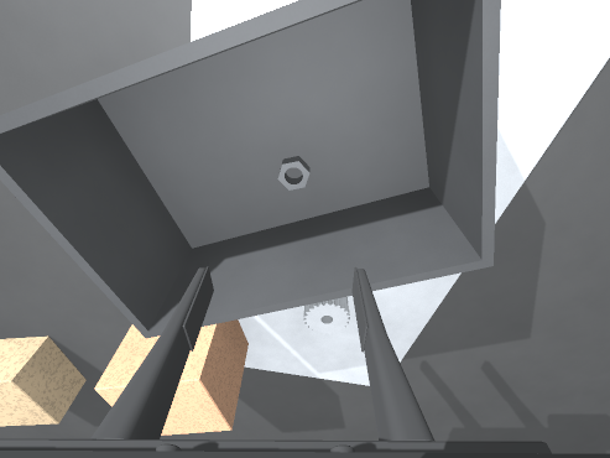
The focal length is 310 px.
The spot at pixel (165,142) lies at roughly 8 inches from the camera.
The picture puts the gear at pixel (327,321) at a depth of 11 inches.
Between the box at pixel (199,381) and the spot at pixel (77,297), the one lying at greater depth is the spot at pixel (77,297).
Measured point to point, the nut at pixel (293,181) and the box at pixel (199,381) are 6 inches apart.
